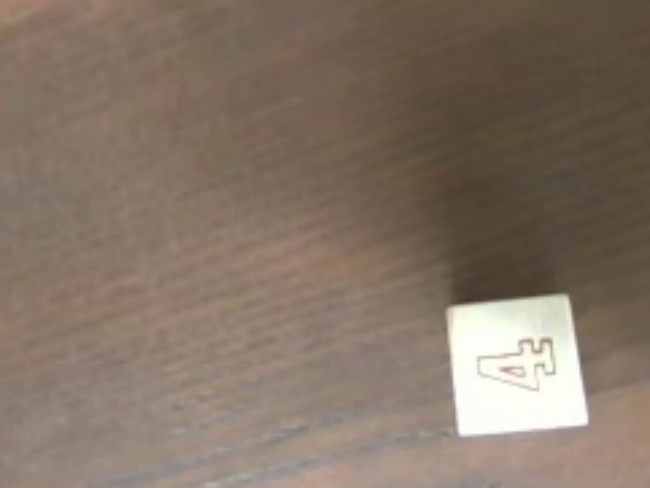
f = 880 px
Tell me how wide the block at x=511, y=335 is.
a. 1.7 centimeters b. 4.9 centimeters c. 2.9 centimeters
c
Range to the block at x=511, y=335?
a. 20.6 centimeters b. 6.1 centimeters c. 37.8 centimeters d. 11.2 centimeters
a
